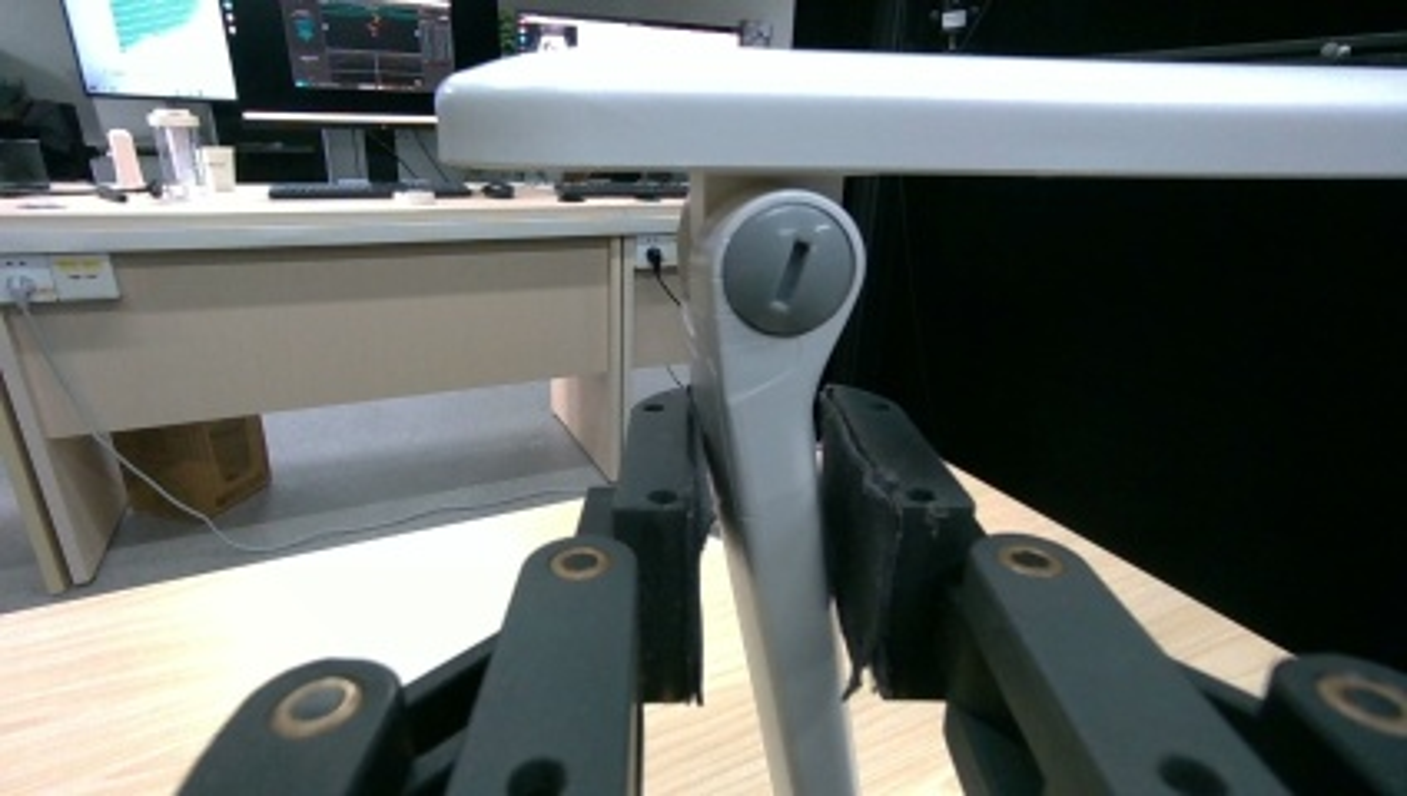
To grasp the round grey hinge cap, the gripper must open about 1.4 cm.
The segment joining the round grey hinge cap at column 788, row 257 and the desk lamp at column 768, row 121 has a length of 1.5 cm.
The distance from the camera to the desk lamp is 6.6 cm.
